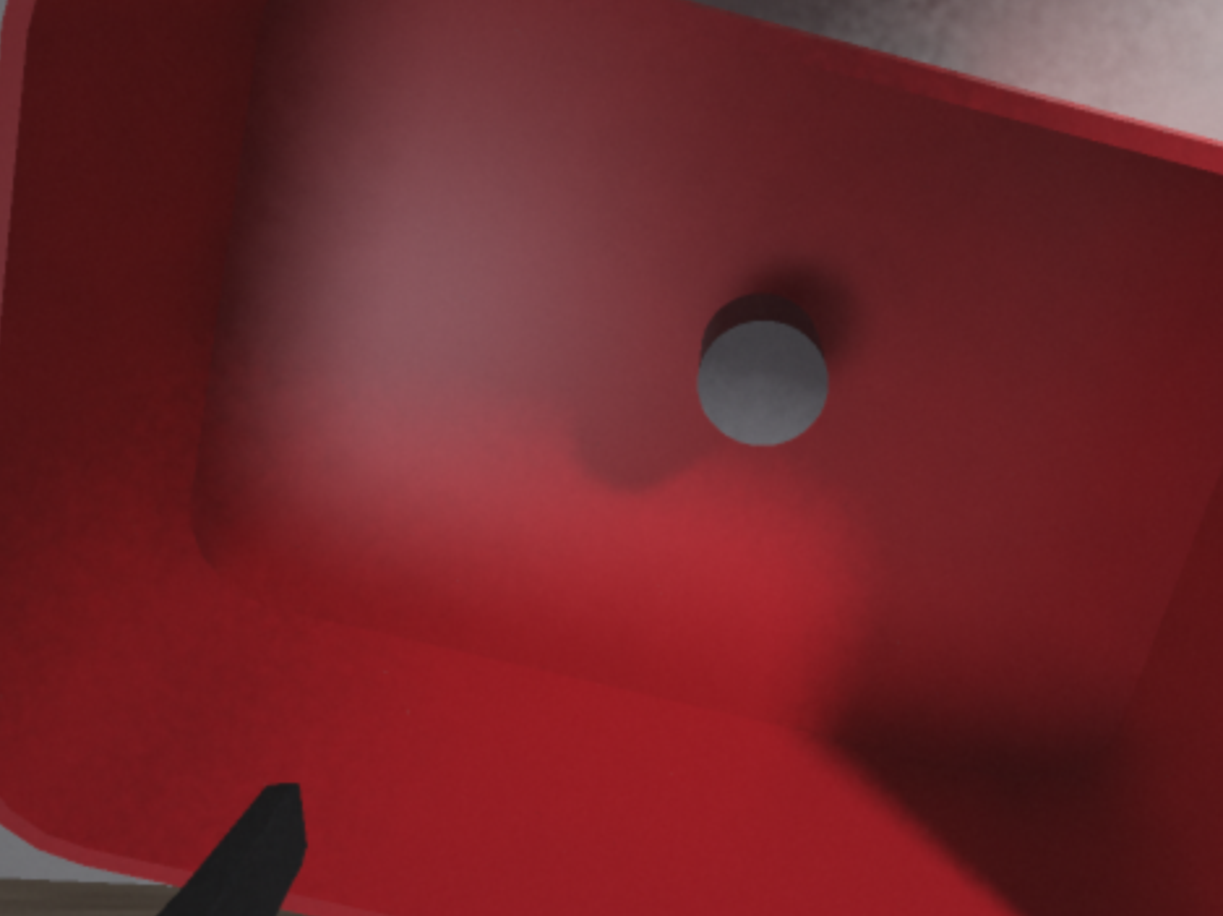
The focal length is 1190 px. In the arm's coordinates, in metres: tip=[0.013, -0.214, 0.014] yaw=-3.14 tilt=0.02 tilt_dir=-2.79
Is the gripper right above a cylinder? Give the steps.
Cylinder: at (762, 369)
Going straight down, the gripper lands at: (750, 406)
Offset right in the picture ≈ 0.002 m
Offset up in the picture ≈ 0.006 m
Picture right, in the arm's axes = (cos(yaw), sin(yaw)) = (cos(-3.14), sin(-3.14)) = (-1.000, -0.002)
Picture up, in the arm's axes = (-sin(yaw), cos(yaw)) = (0.002, -1.000)
Move = offset right · picture right + offset up · picture up = 0.002 · (-1.000, -0.002) + 0.006 · (0.002, -1.000) = (-0.002, -0.006) m
Goal = tip + move = (0.013, -0.214) + (-0.002, -0.006) = (0.011, -0.220) m
Length of the move = √((-0.002)² + (-0.006)²) = 0.006 m
Lined up (within 0.02 m)? 0.006 < 0.02, so yes
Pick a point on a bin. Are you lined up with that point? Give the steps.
Bin: at (624, 617)
Going straight down, the gripper lands at: (750, 406)
Offset right in the picture ≈ -0.025 m
Offset up in the picture ≈ -0.053 m
Picture right, in the arm's axes = (cos(yaw), sin(yaw)) = (cos(-3.14), sin(-3.14)) = (-1.000, -0.002)
Picture up, in the arm's axes = (-sin(yaw), cos(yaw)) = (0.002, -1.000)
Move = offset right · picture right + offset up · picture up = -0.025 · (-1.000, -0.002) + (-0.053) · (0.002, -1.000) = (0.025, 0.053) m
Goal = tip + move = (0.013, -0.214) + (0.025, 0.053) = (0.038, -0.161) m
Length of the move = √(0.025² + 0.053²) = 0.059 m
Lined up (within 0.02 m)? 0.059 ≥ 0.02, so no
